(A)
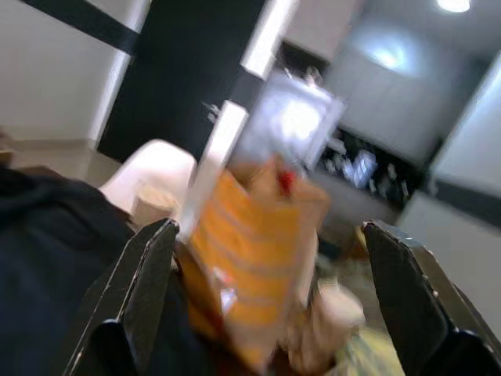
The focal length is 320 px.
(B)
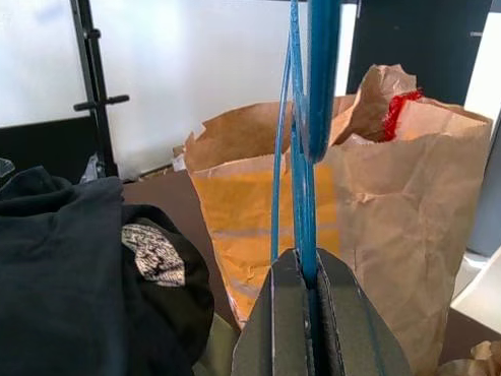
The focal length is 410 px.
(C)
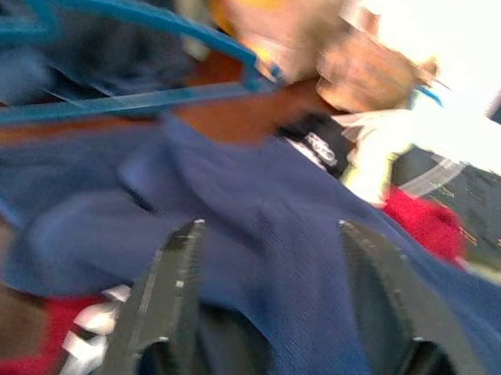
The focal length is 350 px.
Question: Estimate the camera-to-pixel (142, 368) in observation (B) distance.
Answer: Roughly 28.4 cm.

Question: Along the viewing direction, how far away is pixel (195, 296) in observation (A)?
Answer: Roughly 44.8 cm.

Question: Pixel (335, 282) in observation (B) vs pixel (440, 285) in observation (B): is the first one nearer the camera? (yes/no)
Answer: Yes.

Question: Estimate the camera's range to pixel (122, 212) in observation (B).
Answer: Roughly 41.5 cm.

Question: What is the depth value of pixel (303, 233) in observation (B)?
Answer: Roughly 9.6 cm.

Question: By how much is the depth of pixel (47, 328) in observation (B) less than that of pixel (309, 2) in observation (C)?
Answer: 11.3 cm.

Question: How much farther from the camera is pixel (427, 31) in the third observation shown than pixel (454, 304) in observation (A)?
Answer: 30.4 cm.

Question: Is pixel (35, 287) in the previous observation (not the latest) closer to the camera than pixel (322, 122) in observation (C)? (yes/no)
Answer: Yes.

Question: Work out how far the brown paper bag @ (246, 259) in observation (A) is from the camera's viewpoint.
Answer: Roughly 41.8 cm.

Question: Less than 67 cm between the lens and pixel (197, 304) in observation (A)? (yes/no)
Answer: Yes.

